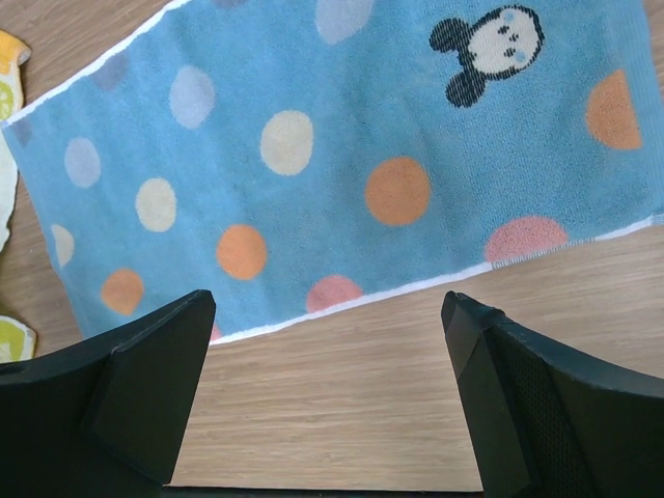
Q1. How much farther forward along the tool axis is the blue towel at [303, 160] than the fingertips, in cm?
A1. 15.1cm

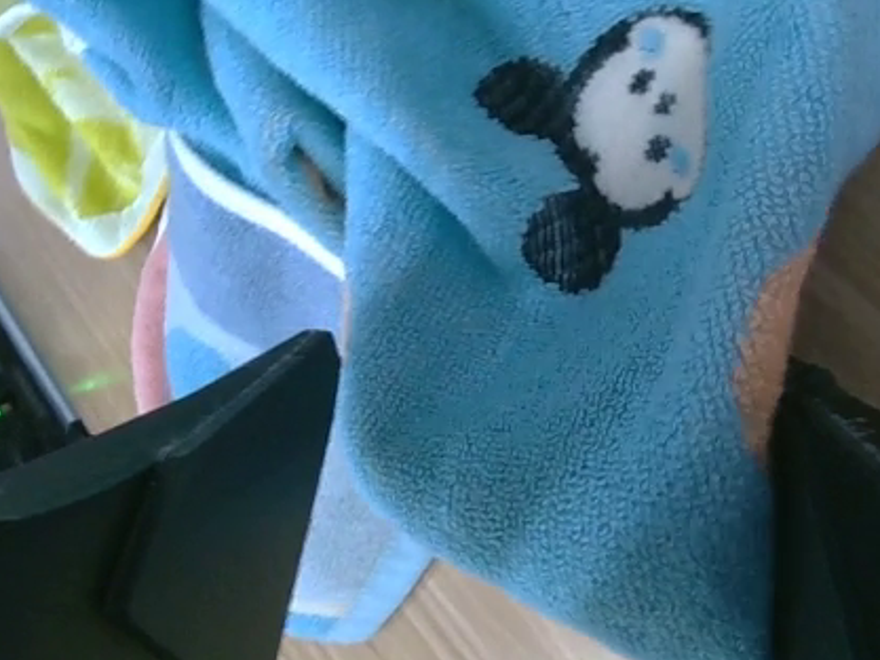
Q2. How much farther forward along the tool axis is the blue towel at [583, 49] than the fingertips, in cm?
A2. 4.2cm

